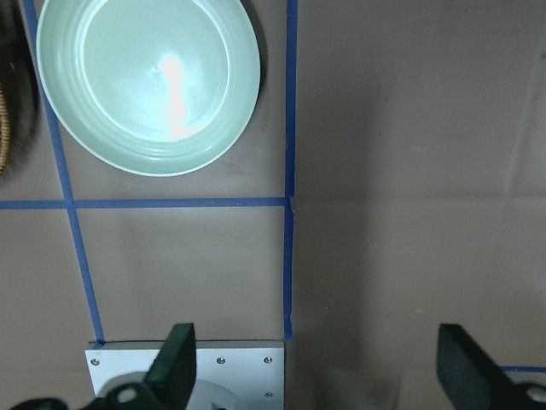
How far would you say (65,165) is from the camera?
1.356 ft

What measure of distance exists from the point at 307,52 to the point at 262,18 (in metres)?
0.052

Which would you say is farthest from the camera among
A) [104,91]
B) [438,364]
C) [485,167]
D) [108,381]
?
[108,381]

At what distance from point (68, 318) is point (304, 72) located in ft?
1.320

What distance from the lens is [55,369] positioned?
516 millimetres

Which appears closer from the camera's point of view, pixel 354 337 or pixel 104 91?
pixel 104 91

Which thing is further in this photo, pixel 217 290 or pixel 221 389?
pixel 221 389

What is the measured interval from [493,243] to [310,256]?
0.697 feet

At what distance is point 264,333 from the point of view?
50.0cm

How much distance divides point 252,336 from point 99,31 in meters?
0.379

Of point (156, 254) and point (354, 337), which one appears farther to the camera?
point (354, 337)

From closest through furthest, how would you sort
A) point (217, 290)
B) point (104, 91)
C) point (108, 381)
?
point (104, 91) → point (217, 290) → point (108, 381)

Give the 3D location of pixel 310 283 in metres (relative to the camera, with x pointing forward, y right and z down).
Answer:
(0.473, 0.043, 0.092)

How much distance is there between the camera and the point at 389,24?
36.8 cm

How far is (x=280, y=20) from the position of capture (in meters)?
0.365

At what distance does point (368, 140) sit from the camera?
1.341 feet

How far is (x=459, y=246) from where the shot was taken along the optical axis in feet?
1.501

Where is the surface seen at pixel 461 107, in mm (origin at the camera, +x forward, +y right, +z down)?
(398, 188, -100)

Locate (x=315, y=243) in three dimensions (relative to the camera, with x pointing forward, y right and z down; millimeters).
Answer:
(453, 46, 42)

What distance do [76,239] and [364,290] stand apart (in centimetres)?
34.0

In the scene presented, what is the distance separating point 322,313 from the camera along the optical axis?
0.490 metres

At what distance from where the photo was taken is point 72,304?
479 mm

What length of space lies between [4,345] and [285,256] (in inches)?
14.84
